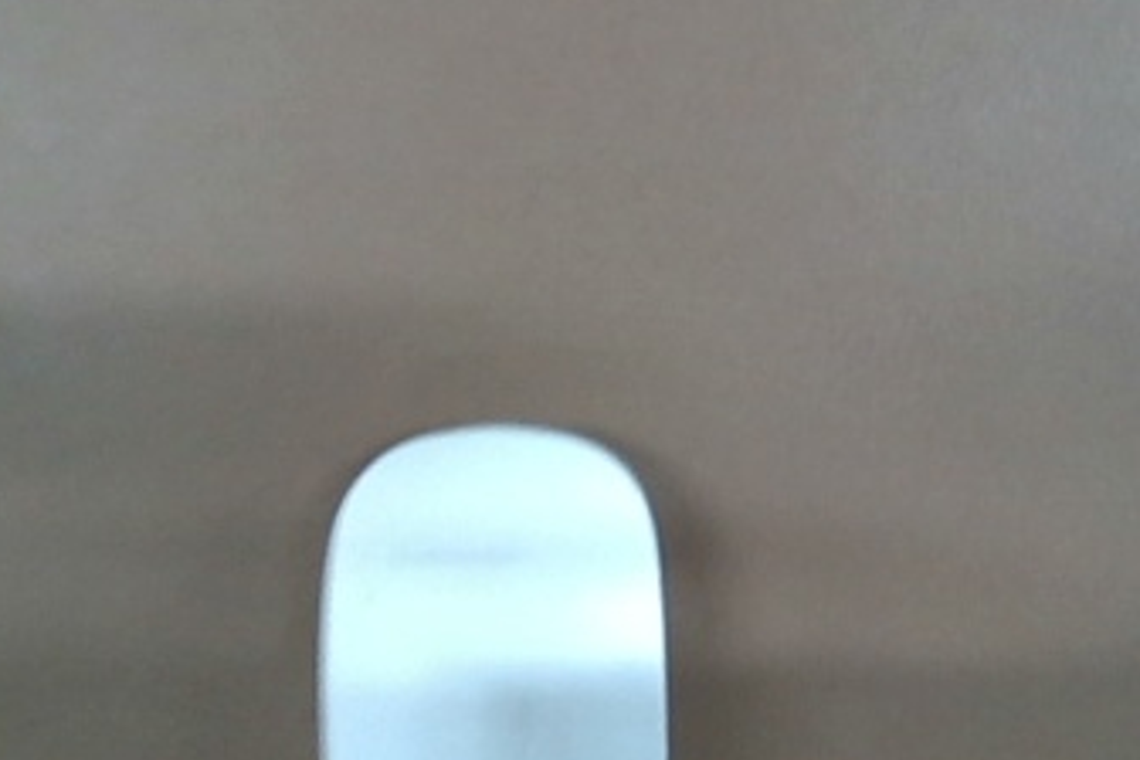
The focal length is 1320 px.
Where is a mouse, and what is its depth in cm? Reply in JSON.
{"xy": [493, 673], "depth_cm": 23.0}
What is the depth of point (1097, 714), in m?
0.235
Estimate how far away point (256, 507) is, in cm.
24.2
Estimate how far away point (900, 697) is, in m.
0.237
